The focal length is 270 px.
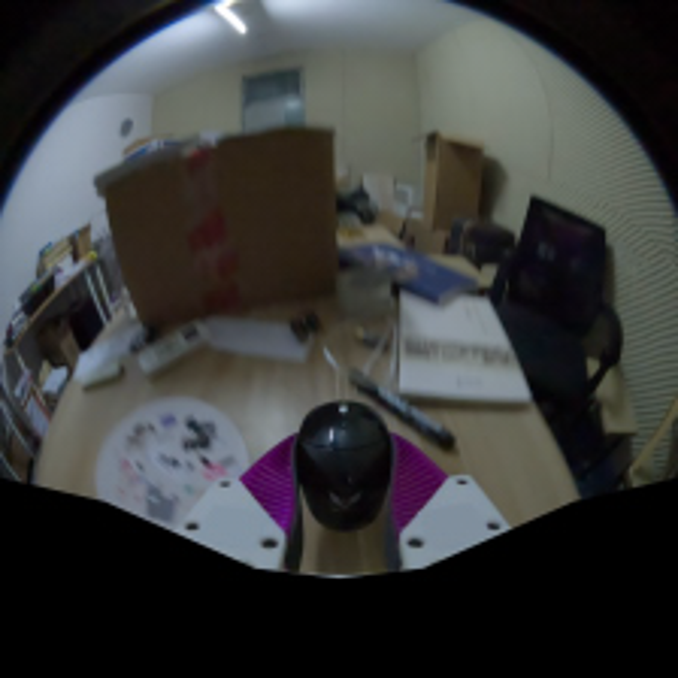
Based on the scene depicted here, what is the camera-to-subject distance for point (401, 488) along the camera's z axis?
100 mm

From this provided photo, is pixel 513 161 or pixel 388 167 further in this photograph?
pixel 388 167

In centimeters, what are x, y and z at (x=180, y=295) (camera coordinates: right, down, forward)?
(-29.3, -7.9, 41.9)

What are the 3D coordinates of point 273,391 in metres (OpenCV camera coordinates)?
(-0.080, 0.066, 0.313)

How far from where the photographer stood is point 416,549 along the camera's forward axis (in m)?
0.061

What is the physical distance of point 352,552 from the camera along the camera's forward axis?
164 mm

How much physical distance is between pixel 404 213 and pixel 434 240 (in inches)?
24.62

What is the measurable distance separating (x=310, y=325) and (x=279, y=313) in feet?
0.285

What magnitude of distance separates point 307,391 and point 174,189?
0.376m

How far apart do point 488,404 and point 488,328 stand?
14.9 cm

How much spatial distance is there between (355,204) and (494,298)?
0.746 m

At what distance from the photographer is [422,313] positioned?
0.417 meters

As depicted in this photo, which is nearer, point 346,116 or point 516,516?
point 516,516

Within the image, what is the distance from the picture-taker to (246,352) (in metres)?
0.375

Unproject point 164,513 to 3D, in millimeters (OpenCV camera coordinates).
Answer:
(-173, 173, 170)

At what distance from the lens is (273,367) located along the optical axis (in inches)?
13.73

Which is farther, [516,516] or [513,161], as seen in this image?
[513,161]

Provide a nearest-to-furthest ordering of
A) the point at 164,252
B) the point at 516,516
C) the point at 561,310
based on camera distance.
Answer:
the point at 516,516 → the point at 164,252 → the point at 561,310

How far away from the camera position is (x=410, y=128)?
2.580m

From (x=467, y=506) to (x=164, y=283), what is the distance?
0.512 metres

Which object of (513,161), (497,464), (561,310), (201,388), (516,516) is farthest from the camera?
(513,161)

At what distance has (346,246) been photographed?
655 millimetres

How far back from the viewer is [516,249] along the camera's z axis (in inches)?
37.55
